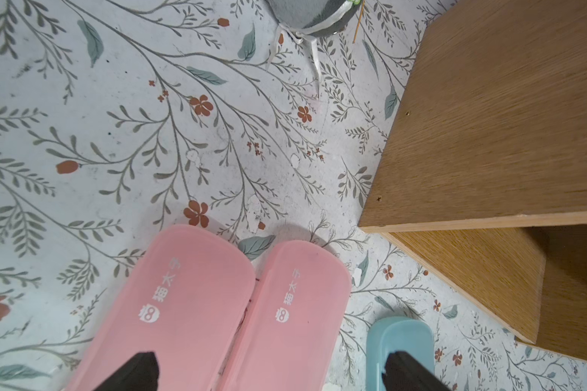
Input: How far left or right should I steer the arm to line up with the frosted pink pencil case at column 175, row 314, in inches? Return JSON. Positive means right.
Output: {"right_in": -2.5}
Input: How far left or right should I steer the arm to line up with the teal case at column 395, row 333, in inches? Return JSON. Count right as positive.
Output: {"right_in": 4.3}
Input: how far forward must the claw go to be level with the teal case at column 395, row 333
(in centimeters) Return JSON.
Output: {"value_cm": 10.4}
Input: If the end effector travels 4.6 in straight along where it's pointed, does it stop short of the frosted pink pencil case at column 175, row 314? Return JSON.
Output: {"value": false}
